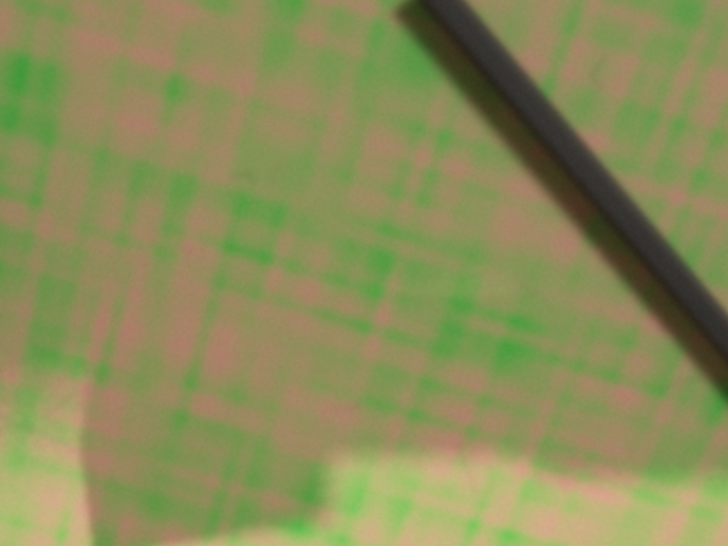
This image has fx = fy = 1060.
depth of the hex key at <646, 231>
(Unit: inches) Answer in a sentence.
In camera coordinates, the hex key at <646, 231> has a depth of 4.7 in.
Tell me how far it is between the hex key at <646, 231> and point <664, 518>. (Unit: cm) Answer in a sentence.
The straight-line distance between the hex key at <646, 231> and point <664, 518> is 3.9 cm.
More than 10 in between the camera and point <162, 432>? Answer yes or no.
No
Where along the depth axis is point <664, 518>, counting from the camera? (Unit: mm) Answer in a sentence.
The camera sees point <664, 518> at a depth of 134 mm.
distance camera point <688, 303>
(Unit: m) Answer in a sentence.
Measured from the camera, point <688, 303> is 0.122 m away.
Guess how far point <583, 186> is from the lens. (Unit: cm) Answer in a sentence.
Looking through the camera, point <583, 186> is about 11.9 cm away.
